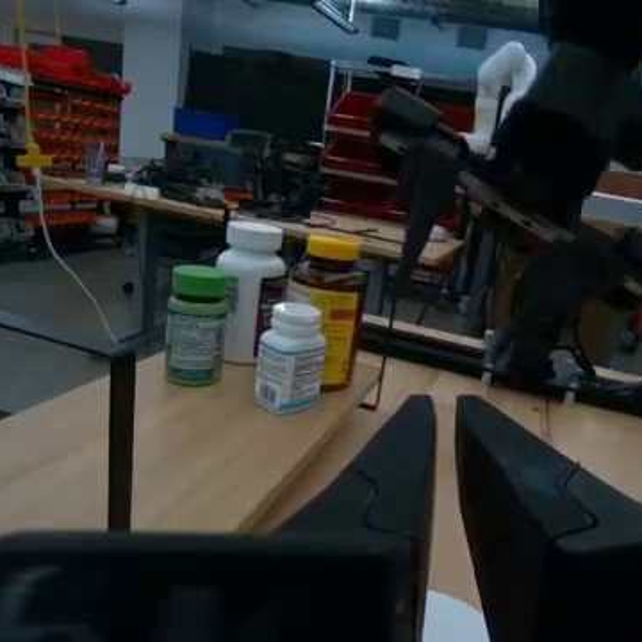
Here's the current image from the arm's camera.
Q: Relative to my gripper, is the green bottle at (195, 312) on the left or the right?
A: Left.
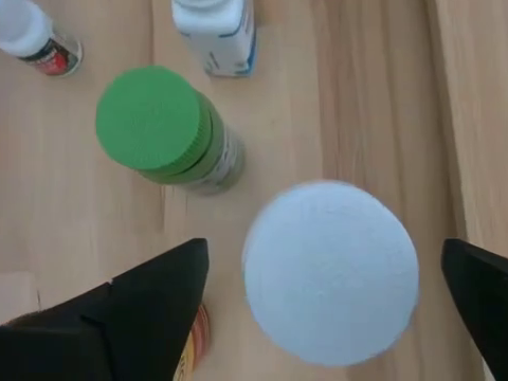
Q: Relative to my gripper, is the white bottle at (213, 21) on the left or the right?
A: Left.
